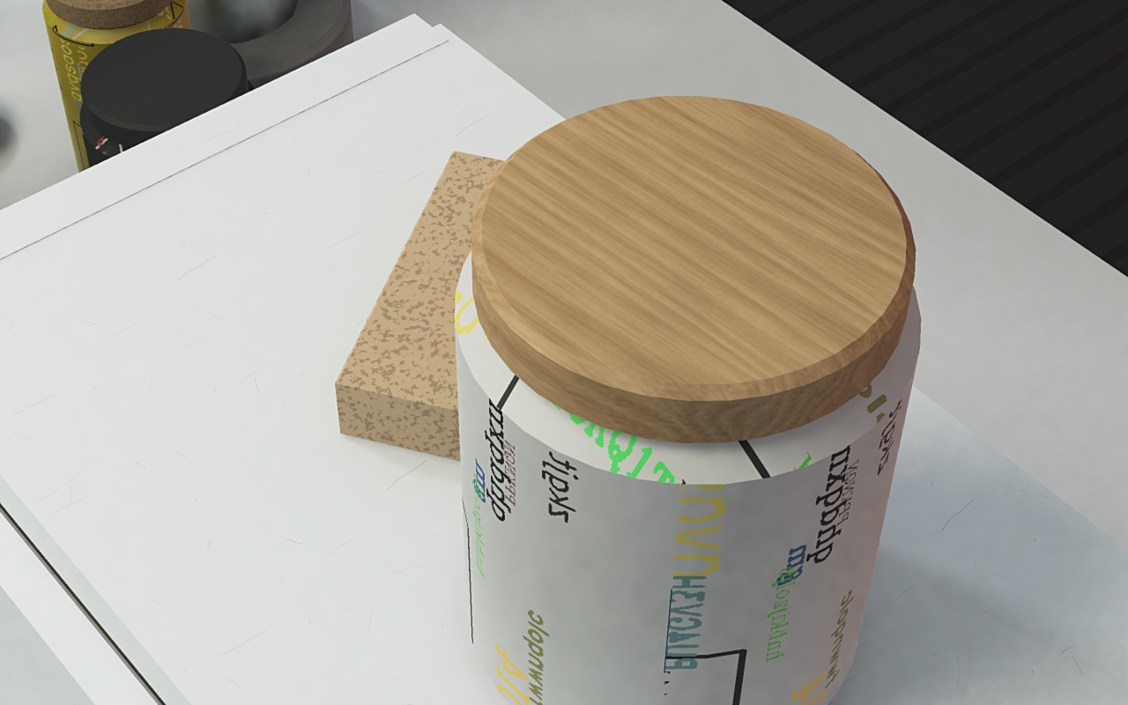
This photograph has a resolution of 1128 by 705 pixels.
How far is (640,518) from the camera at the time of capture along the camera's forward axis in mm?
349

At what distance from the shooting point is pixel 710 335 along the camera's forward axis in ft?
1.109

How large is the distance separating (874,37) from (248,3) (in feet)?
5.249

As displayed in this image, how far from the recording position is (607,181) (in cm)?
36.6

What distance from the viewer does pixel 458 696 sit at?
1.404ft

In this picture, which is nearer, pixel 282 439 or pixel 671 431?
pixel 671 431

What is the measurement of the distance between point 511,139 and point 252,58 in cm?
53.7

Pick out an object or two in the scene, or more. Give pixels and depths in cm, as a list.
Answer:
- jar (679, 405): 33.1 cm

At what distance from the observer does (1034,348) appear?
38.03 inches

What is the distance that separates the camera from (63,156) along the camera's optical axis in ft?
3.474

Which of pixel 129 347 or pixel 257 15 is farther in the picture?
pixel 257 15

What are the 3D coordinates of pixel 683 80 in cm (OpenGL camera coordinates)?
(6.9, 15.7, -111.1)

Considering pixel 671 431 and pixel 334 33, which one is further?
pixel 334 33

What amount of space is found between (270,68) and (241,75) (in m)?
0.167

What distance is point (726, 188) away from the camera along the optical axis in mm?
365

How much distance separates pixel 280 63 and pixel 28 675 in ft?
2.005

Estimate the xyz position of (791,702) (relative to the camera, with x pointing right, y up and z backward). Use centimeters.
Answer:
(4.8, -7.3, -40.4)

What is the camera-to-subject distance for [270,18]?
1074mm
